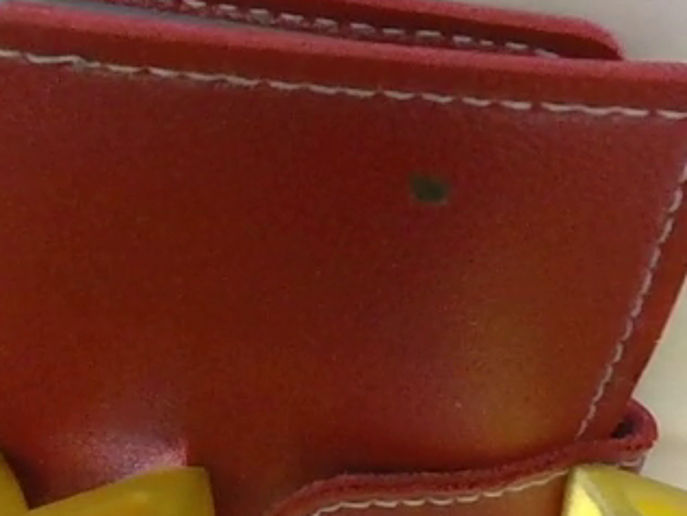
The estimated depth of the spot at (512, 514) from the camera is 9 cm.
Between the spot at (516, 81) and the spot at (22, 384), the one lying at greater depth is the spot at (22, 384).
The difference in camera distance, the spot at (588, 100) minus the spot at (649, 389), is -3 cm.
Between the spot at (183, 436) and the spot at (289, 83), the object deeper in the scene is the spot at (183, 436).
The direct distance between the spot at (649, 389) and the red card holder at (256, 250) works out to 5 cm.
